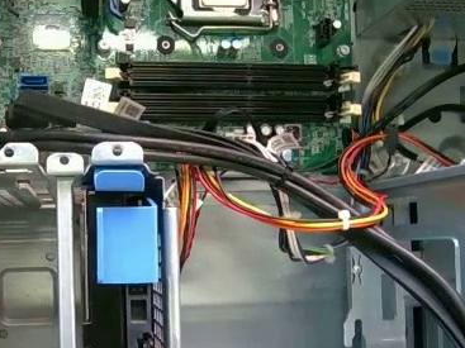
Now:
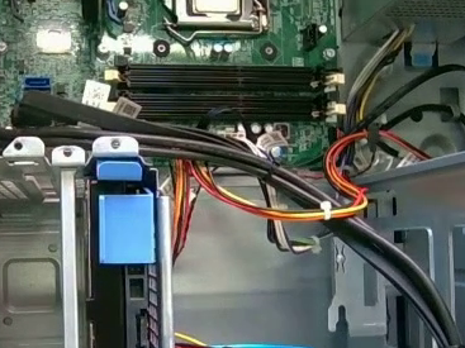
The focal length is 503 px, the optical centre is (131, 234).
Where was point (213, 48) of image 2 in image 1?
[220, 45]
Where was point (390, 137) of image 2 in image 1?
[409, 139]
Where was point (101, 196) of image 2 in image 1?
[100, 209]
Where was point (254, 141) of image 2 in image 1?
[264, 143]
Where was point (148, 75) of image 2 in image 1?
[152, 73]
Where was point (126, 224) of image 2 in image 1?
[126, 239]
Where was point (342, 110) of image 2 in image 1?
[358, 111]
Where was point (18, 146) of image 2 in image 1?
[9, 153]
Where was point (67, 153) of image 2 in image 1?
[64, 161]
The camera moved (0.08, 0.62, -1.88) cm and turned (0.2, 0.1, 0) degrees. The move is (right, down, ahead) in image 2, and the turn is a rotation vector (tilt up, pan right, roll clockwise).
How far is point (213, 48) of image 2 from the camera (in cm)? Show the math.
Same point in image 1: (220, 45)
Lens distortion: small
Corrected for the turn = (220, 45) rotated by (-0.2, -0.1, 0) degrees = (219, 47)
Parallax in x = 219 - 213 = 6 px, too small to triangulate
Depth by eye: about 33.4 cm
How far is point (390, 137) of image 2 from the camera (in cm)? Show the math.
Same point in image 1: (409, 139)
Lens distortion: small
Corrected for the turn = (409, 139) rotated by (-0.2, -0.1, 0) degrees = (408, 141)
Parallax in x = 408 - 390 = 18 px
Pixels from centre = 408 - 131 = 277 px
Depth = (focal length * move right - pixels from centre * move ahead) / parallax = (503 * 0.08 - 277 * (-1.88)) / 18 = (40.24 - (-520.76)) / 18 = 561 / 18 = 31.2 cm
